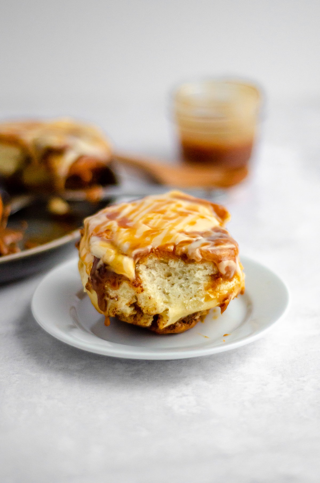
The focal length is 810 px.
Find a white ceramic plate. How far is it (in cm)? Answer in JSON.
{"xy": [143, 343], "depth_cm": 45.7}
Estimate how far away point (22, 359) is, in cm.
46.9
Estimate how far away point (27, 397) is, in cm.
43.8
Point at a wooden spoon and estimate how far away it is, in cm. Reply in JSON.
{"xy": [184, 172], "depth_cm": 73.3}
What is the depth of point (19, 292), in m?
0.544
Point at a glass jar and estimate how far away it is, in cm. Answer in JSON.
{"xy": [217, 121], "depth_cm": 73.5}
